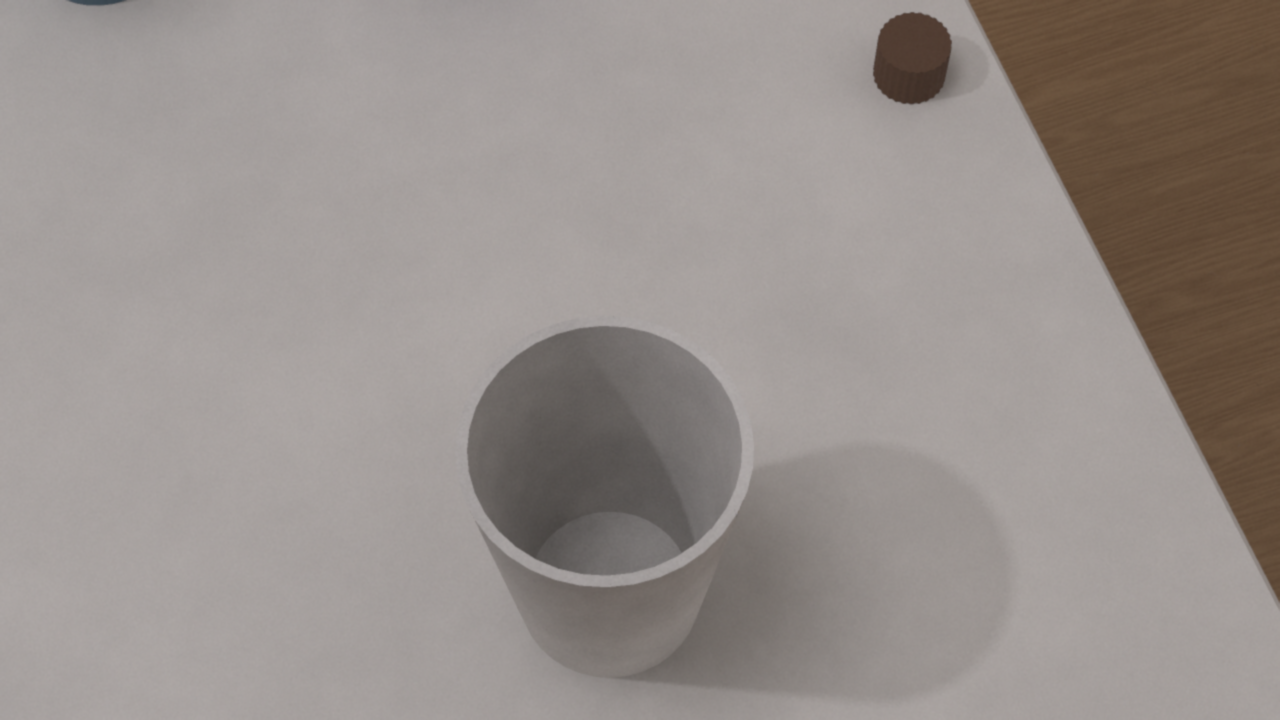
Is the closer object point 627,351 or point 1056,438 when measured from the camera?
point 627,351

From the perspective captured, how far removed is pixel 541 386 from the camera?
0.60 metres

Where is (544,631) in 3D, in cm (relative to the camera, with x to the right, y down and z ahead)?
(-2.6, 7.4, 62.2)

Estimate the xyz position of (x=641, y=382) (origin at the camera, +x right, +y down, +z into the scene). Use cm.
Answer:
(0.0, 0.6, 61.0)

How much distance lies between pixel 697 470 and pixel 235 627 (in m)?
0.14

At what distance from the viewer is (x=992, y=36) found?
5.148ft

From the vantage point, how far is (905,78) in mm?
727

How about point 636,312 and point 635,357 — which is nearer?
point 635,357

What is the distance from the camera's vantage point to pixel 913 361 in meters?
0.70

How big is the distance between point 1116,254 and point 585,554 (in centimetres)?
89.8

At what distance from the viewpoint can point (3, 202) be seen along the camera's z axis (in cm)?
72.2

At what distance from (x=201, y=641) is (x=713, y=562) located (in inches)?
6.38

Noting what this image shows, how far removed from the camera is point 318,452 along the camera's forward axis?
2.239ft

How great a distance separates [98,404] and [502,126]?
15.5cm

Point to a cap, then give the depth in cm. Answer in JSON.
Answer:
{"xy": [912, 58], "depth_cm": 72.5}

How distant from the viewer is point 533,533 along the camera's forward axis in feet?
2.15

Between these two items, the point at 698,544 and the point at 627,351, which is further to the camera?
the point at 627,351

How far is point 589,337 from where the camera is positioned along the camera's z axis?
0.59 metres
